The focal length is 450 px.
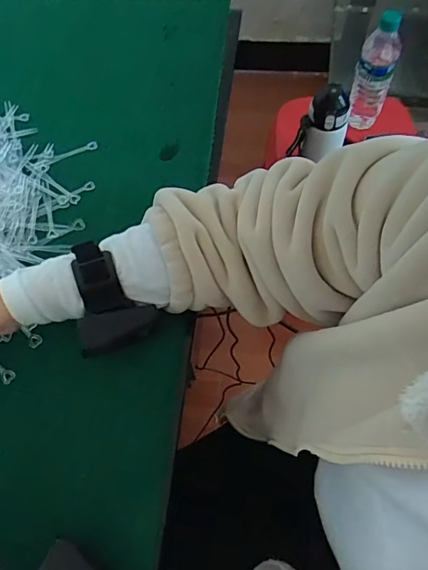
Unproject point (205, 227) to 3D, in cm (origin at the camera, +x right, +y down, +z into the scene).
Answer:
(-0.7, -4.9, 38.5)

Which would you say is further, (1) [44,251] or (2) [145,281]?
(1) [44,251]

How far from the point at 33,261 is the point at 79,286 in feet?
0.368

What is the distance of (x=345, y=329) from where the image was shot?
12.87 inches

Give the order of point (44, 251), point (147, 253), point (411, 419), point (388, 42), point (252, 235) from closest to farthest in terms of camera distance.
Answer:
point (411, 419), point (252, 235), point (147, 253), point (44, 251), point (388, 42)

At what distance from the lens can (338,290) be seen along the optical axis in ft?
1.186

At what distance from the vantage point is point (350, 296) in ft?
1.185

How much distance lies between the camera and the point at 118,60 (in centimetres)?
79.0

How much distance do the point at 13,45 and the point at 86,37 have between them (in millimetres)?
140

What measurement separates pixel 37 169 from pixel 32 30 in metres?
0.382

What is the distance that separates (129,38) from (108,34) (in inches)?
1.42

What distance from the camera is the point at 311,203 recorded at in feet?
1.148

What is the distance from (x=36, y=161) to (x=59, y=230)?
0.110m

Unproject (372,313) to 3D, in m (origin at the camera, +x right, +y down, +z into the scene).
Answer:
(0.104, 0.019, 0.301)

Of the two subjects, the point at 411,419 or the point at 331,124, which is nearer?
the point at 411,419

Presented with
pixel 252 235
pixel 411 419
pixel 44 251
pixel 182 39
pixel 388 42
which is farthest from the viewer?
pixel 388 42

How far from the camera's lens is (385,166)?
31.5 cm

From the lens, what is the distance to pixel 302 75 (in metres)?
1.628

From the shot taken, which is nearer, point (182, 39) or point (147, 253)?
point (147, 253)

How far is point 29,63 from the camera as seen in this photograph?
32.37 inches

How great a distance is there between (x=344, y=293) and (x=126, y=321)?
0.185 m

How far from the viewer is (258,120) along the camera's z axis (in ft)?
4.983

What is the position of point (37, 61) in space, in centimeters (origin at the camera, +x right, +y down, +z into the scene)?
(-31.8, -40.4, 81.9)
